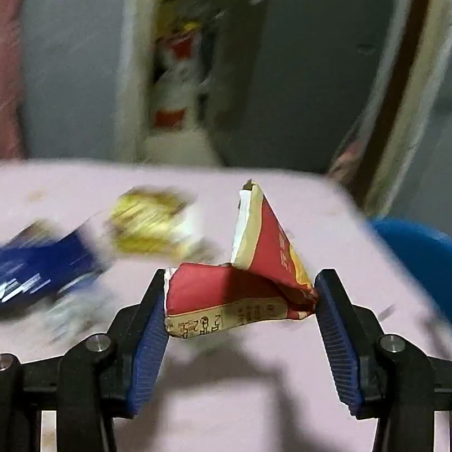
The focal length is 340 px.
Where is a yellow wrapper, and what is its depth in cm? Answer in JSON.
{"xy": [150, 225], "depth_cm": 24.4}
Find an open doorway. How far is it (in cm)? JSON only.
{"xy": [269, 12], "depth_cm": 93.3}
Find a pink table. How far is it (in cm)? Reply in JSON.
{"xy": [219, 443], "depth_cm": 12.7}
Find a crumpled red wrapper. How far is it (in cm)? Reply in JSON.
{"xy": [241, 289], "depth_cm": 10.7}
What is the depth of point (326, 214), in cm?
31.5
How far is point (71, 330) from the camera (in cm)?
16.5
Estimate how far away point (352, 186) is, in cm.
109.9
